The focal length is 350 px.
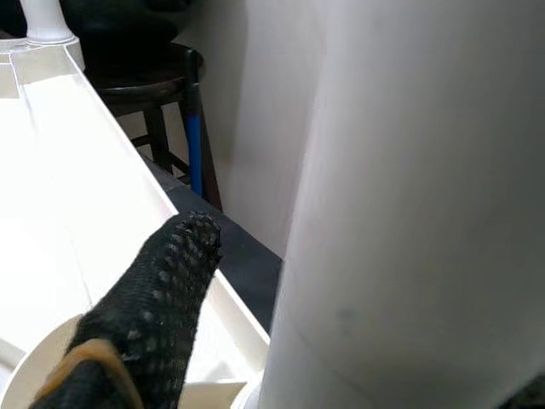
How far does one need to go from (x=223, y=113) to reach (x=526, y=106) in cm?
87.9

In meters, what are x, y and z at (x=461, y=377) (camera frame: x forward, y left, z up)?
(0.052, -0.029, -0.027)

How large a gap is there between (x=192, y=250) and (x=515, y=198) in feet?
0.21

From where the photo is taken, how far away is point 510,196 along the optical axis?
0.132 ft

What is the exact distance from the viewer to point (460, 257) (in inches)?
1.78

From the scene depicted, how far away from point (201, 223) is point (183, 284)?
0.02 metres

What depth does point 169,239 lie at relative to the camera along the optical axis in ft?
0.26

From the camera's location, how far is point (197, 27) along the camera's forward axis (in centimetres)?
85.9

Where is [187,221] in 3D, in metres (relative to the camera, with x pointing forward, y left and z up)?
(0.088, 0.021, -0.005)

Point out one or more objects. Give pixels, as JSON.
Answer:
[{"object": "dark stool", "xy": [154, 77]}]

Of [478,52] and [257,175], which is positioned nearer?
[478,52]

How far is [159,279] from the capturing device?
0.215 ft

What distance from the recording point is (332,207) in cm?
5.2

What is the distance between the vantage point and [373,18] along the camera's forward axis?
0.134 ft

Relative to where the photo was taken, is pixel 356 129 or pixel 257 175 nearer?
pixel 356 129

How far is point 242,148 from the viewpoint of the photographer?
87.1 centimetres

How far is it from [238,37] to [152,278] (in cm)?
83.4
